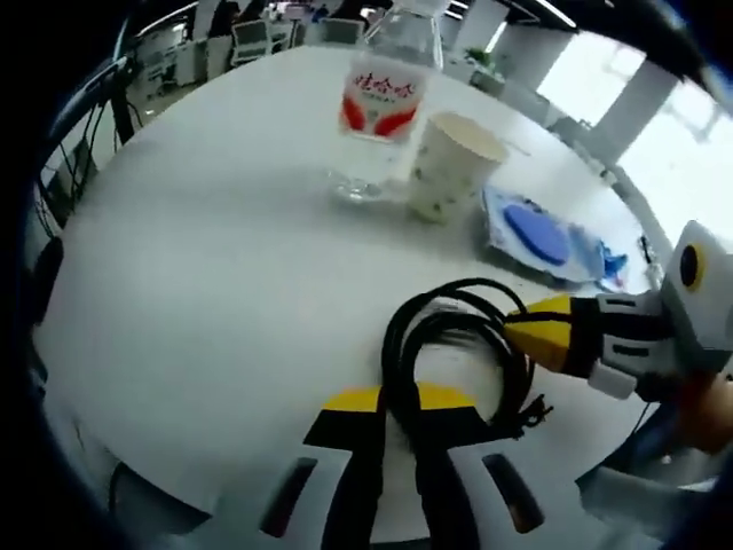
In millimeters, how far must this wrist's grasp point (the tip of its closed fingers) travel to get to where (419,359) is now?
29

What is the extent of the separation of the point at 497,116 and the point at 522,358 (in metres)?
0.69

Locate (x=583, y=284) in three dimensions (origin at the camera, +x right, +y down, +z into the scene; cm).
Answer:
(25.8, 0.2, 25.0)

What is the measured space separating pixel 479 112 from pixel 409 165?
0.43m

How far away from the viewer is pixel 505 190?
26.2 centimetres

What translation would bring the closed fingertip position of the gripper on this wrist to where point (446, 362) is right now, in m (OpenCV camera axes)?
(0.039, 0.001, 0.024)

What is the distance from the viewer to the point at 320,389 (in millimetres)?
120

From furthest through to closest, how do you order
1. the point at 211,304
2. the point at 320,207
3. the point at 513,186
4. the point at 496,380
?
the point at 513,186 > the point at 320,207 > the point at 496,380 > the point at 211,304

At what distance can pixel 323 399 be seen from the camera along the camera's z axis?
4.64 inches

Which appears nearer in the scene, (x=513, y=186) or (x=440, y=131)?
(x=440, y=131)

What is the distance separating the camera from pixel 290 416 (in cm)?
10.8

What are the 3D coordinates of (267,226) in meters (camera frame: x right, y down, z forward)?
(-0.089, -0.041, 0.156)

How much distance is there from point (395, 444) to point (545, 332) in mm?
107

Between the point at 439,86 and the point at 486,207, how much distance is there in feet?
1.91

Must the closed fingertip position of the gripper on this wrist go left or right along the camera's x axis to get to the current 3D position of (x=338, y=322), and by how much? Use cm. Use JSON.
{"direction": "left", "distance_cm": 2.8}

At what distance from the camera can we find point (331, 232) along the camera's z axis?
0.558 feet

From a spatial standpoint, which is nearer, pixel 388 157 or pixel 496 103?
pixel 388 157

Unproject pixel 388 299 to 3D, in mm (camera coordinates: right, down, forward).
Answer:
(-1, 11, 158)

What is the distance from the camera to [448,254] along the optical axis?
0.19 meters

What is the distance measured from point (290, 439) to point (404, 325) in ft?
0.31

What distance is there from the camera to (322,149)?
0.707ft

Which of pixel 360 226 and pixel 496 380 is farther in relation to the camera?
pixel 360 226

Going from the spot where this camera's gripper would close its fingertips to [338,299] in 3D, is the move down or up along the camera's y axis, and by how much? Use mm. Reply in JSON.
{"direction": "up", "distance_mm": 40}

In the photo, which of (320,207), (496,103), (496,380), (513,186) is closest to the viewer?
(496,380)

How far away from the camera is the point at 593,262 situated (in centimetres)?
24.4

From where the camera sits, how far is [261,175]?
17.7cm

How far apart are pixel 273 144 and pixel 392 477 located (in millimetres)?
297
